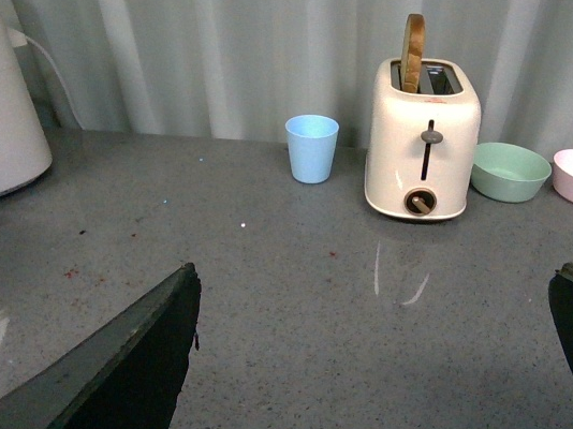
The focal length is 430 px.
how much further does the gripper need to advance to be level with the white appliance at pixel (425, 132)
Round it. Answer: Roughly 14 in.
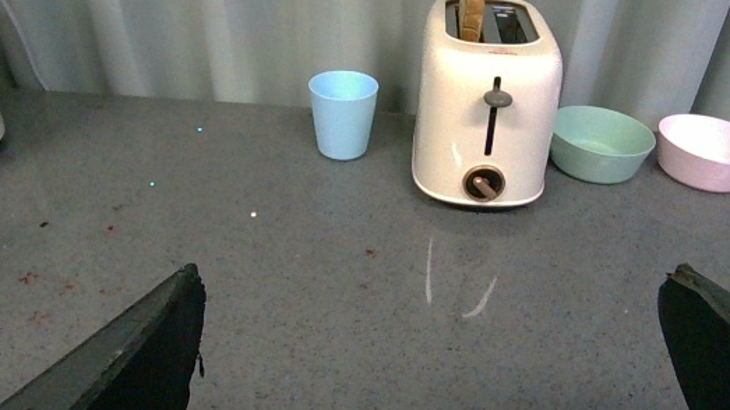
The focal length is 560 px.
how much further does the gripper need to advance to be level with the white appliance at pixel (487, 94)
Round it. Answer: Roughly 14 in.
